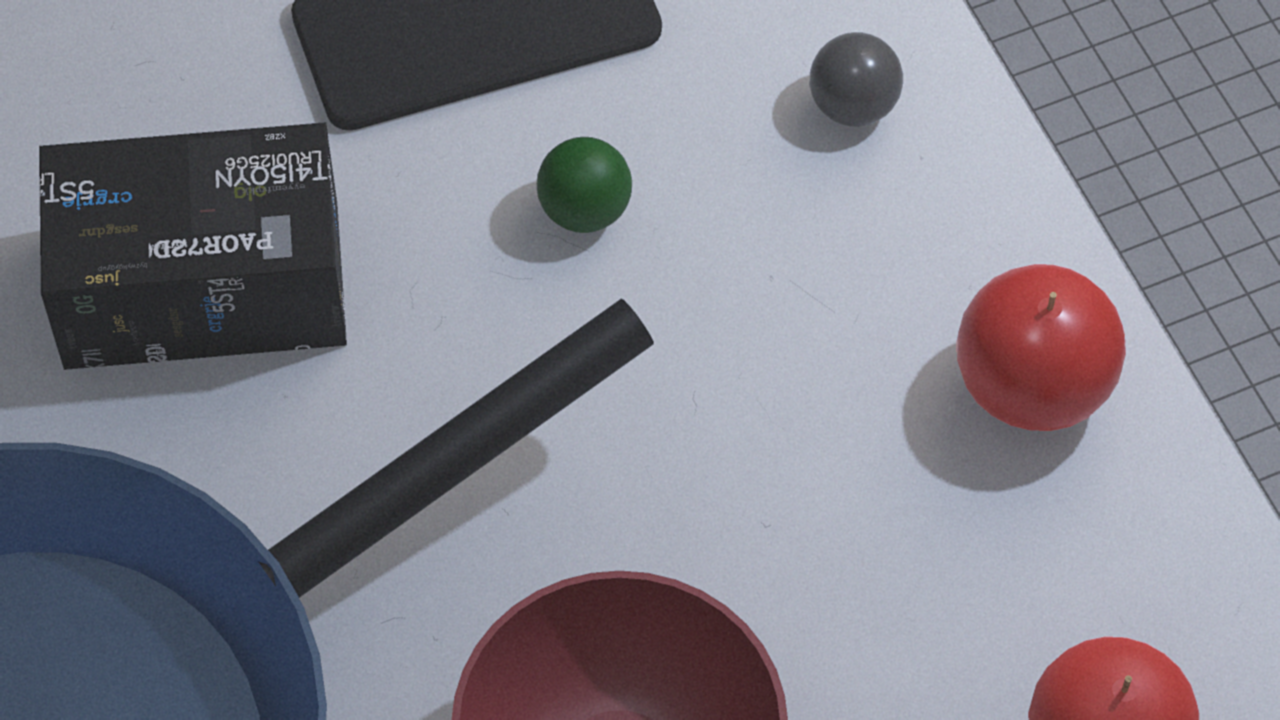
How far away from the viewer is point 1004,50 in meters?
2.36

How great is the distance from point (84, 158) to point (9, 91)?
0.11 meters

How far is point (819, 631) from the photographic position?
123.5cm

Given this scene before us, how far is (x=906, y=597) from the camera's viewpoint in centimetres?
124.2

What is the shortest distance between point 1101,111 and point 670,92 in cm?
103.1

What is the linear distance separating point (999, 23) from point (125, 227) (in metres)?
1.23

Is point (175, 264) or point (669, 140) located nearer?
point (175, 264)

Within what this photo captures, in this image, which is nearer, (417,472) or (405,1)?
(417,472)

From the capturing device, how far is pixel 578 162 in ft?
4.25

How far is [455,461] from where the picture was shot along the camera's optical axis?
3.959 feet

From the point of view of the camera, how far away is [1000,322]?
1.24 m

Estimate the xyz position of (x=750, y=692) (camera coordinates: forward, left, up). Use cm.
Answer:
(119.1, -4.1, -12.5)

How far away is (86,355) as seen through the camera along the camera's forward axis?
1.28 meters

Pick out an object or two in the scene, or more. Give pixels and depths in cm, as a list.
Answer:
- box [191,246]: 124.7 cm

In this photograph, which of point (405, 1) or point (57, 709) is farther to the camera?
point (405, 1)

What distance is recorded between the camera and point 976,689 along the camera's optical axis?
4.013ft

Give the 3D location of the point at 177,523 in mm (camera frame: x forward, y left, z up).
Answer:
(1221, 178, -63)

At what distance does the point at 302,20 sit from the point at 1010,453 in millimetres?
359
